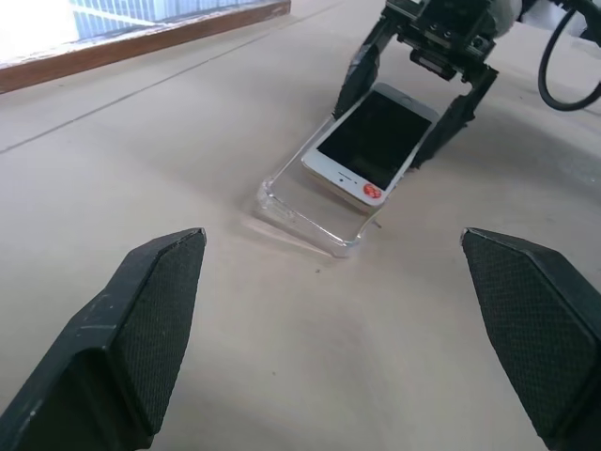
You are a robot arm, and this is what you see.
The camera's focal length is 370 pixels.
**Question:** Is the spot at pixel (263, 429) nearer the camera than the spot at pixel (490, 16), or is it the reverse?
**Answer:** The spot at pixel (263, 429)

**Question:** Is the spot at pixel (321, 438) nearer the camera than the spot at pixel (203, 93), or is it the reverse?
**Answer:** The spot at pixel (321, 438)

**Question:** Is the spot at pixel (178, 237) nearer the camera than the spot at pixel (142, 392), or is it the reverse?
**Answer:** The spot at pixel (142, 392)

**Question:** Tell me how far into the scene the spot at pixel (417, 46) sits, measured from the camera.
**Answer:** About 22.9 centimeters

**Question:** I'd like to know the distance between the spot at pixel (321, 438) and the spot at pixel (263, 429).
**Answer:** About 1.8 centimeters

